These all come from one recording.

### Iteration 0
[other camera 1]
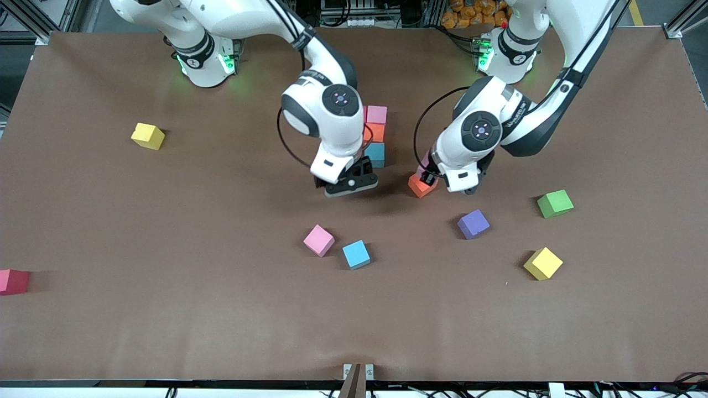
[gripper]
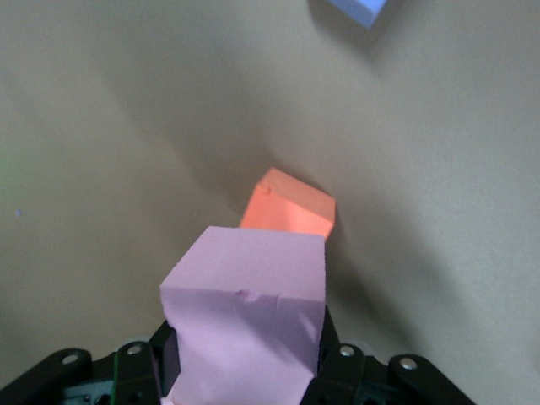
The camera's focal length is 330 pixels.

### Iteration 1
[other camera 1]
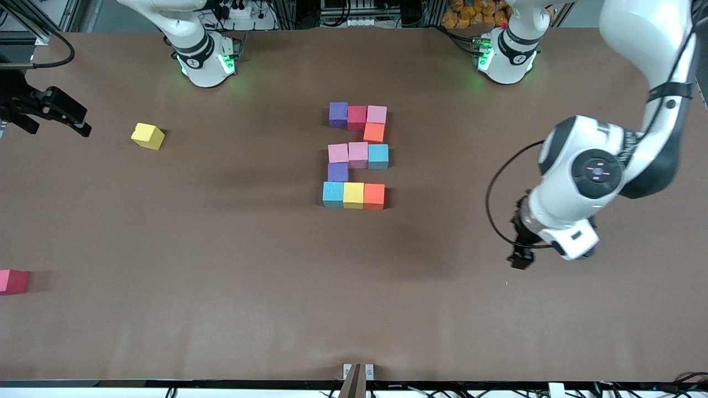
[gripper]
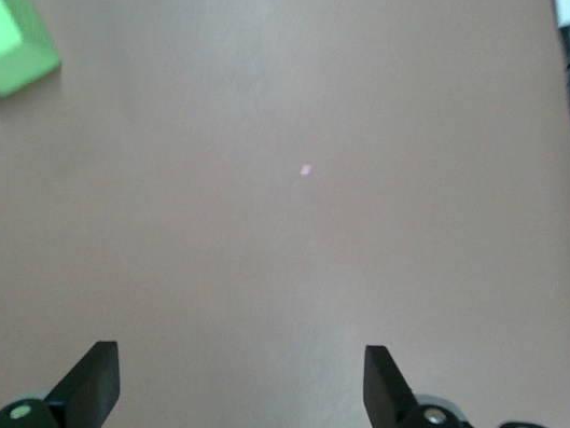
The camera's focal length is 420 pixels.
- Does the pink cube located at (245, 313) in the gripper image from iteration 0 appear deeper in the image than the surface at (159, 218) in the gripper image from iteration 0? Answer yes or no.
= No
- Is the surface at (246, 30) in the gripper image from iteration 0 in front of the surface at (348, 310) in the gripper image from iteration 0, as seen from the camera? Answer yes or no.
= Yes
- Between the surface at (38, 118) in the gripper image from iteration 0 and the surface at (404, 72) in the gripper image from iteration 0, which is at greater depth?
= surface at (38, 118) in the gripper image from iteration 0
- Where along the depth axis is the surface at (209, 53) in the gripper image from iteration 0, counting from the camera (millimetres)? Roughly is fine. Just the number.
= 272
